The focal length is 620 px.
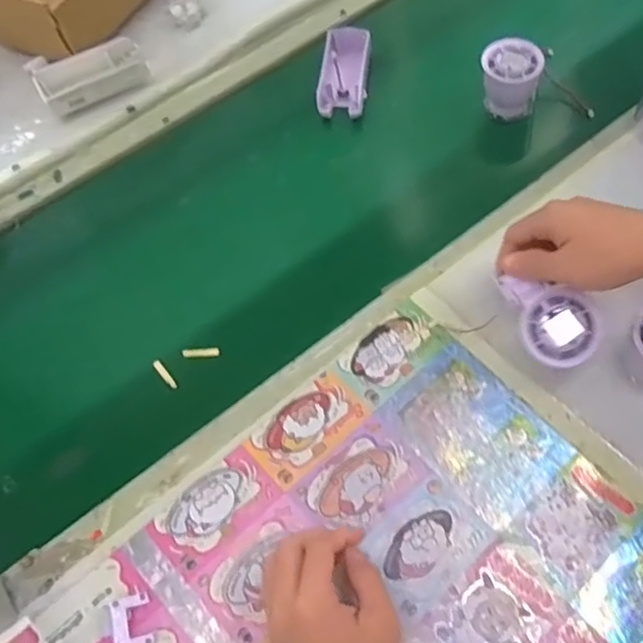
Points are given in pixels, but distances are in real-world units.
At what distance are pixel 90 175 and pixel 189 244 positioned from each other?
0.443ft

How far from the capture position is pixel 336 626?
14.29 inches

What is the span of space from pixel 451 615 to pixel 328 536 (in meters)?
0.103

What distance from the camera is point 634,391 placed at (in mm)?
460

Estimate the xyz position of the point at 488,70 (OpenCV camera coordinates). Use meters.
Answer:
(0.163, -0.240, 0.599)

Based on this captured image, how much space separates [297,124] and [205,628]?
1.553 ft

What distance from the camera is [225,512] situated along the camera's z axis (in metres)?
0.464

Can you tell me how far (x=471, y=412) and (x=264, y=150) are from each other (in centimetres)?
33.4

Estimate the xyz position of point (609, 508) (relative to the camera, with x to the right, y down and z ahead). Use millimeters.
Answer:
(211, 137, 423)

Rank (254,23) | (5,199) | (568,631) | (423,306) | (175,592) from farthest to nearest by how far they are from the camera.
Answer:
(254,23) > (5,199) > (423,306) > (175,592) > (568,631)

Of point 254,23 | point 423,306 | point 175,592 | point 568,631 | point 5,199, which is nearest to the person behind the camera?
point 568,631

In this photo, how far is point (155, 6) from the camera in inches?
29.32

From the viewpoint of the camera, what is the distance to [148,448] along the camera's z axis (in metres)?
0.551

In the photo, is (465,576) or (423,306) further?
(423,306)

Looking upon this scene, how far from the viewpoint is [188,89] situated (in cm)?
69.4

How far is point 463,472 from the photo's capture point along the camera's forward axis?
45.1cm

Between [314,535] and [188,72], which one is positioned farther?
[188,72]

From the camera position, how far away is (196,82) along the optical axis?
70.2 centimetres

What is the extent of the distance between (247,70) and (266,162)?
0.138m

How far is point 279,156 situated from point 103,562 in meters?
0.395

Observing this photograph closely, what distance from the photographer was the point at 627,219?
0.388 m

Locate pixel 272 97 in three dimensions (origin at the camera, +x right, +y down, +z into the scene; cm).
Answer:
(-4.6, -23.1, 67.8)
